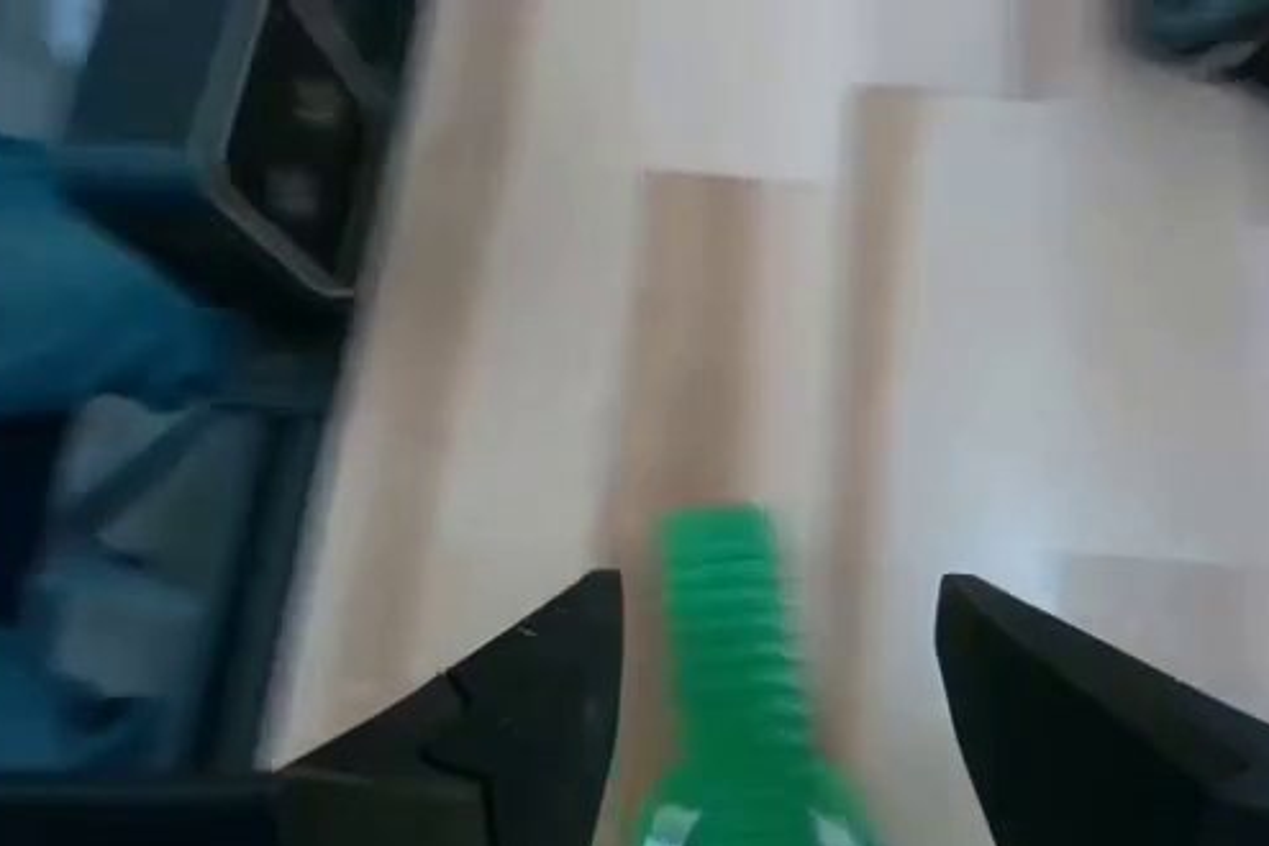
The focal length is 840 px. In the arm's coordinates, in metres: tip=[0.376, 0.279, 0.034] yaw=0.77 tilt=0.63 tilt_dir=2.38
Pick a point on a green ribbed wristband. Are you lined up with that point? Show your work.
Green ribbed wristband: at (744, 724)
Going straight down, the gripper lands at: (770, 626)
Gap right in the picture ≈ -0.004 m
Gap up in the picture ≈ -0.016 m
Picture right, in the arm's axes = (cos(yaw), sin(yaw)) = (cos(0.77), sin(0.77)) = (0.718, 0.696)
Picture up, in the arm's axes = (-sin(yaw), cos(yaw)) = (-0.696, 0.718)
Move = gap right · picture right + gap up · picture up = -0.004 · (0.718, 0.696) + (-0.016) · (-0.696, 0.718) = (0.008, -0.014) m
Goal = tip + move = (0.376, 0.279) + (0.008, -0.014) = (0.384, 0.265) m
Distance to move = √(0.008² + (-0.014)²) = 0.016 m
Lined up (within 0.02 m)? 0.016 < 0.02, so yes
